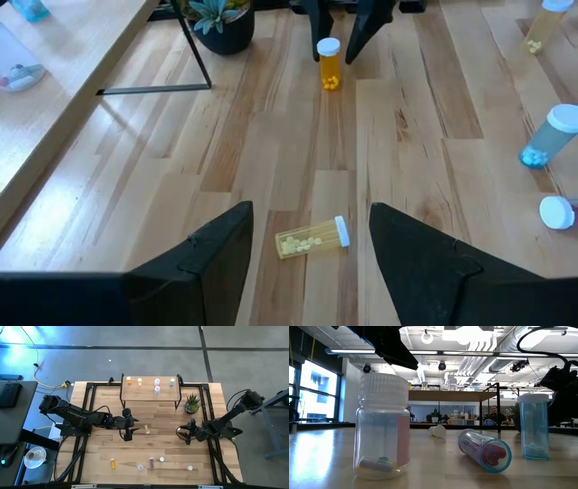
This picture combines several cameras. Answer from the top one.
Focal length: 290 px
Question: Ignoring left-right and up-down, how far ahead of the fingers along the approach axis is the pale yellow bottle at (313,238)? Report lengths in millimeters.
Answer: 137 millimeters

